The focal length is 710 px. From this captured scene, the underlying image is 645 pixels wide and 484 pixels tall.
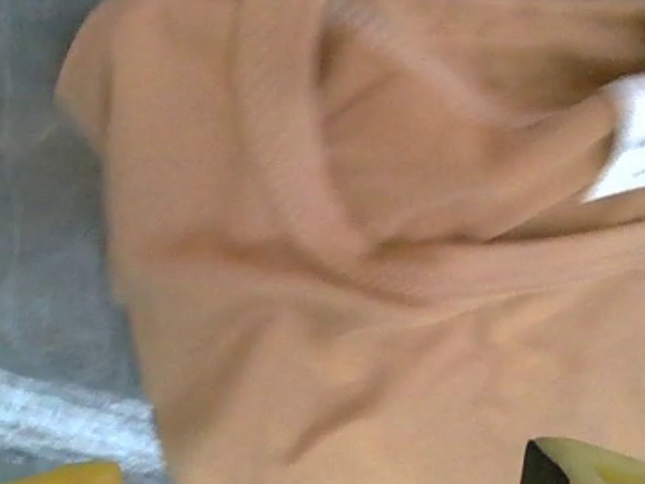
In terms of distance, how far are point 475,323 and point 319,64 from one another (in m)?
0.085

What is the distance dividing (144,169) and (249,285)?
36mm

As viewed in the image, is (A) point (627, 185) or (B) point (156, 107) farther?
(A) point (627, 185)

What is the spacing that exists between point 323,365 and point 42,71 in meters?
0.093

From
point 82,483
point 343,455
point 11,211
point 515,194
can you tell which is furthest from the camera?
point 343,455

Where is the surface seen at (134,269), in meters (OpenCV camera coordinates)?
(-0.040, 0.006, 0.151)

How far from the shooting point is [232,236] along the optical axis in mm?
155

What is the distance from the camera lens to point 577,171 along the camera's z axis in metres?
0.161

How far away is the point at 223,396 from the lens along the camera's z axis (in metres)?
0.168

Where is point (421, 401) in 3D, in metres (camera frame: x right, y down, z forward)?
(0.026, 0.042, 0.191)

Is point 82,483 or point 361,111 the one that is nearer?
point 82,483

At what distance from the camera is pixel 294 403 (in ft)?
0.576

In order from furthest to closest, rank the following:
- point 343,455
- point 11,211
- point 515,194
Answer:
point 343,455, point 515,194, point 11,211

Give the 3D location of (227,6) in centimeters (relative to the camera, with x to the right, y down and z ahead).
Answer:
(-1.9, -4.7, 13.8)

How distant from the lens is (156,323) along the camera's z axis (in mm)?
157

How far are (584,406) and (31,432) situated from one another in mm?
155

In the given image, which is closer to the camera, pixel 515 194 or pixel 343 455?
pixel 515 194

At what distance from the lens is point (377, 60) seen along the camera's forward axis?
149 millimetres

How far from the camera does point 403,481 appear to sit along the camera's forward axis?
19.6cm

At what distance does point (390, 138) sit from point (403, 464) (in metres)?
0.091

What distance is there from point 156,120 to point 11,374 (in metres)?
0.062

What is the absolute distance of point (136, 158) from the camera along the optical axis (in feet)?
0.465

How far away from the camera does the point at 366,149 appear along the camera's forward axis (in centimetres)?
15.8
